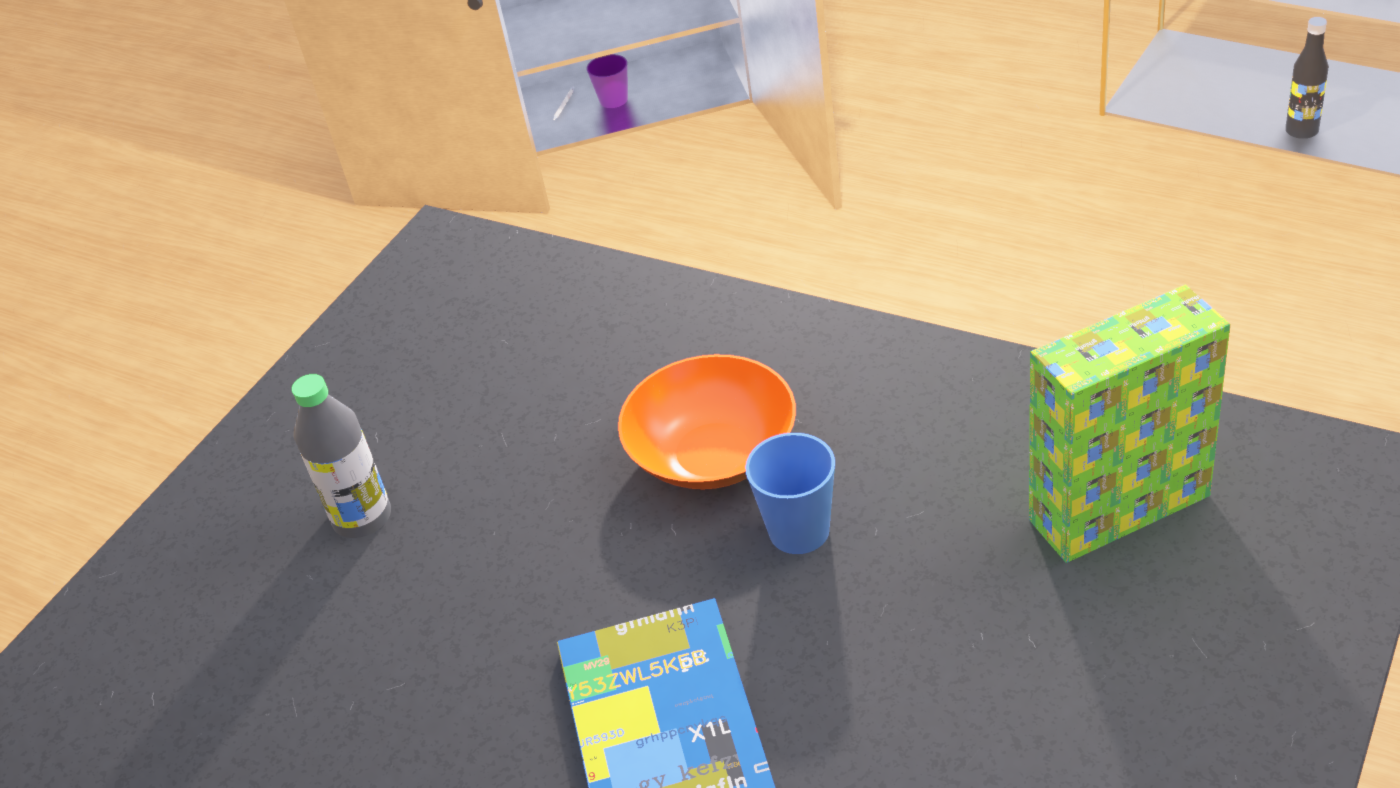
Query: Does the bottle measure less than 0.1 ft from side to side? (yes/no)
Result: No
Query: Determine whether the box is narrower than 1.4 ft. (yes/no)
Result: Yes
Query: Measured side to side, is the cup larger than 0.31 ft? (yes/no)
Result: No
